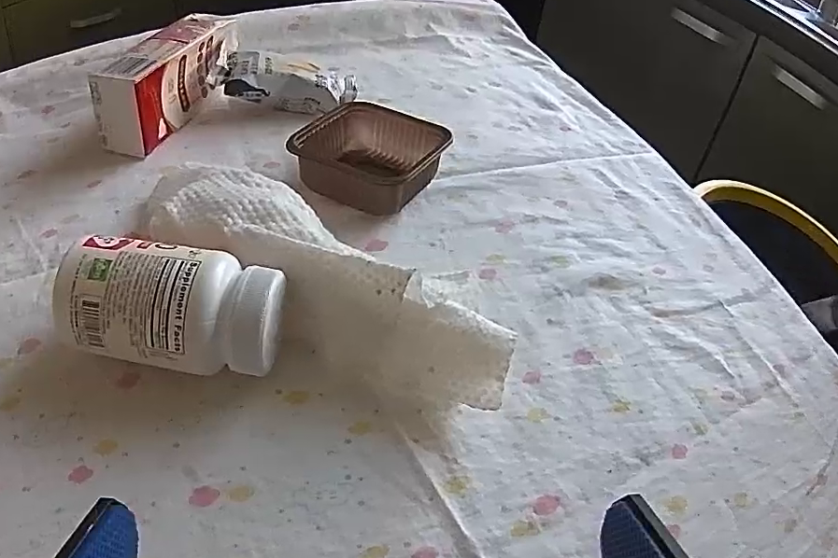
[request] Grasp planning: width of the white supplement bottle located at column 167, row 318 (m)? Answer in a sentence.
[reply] The width of the white supplement bottle located at column 167, row 318 is 0.045 metres.
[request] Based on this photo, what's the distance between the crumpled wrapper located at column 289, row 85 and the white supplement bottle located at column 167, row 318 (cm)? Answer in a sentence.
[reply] The white supplement bottle located at column 167, row 318 lies at a distance from the crumpled wrapper located at column 289, row 85 of about 20.5 centimetres.
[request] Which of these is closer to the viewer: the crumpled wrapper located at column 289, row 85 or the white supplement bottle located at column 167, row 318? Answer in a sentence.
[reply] Of the crumpled wrapper located at column 289, row 85 and the white supplement bottle located at column 167, row 318, the shallower in depth is the white supplement bottle.
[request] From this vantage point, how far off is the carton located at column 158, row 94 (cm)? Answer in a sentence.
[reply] The carton located at column 158, row 94 has a depth from the camera of 29.1 centimetres.
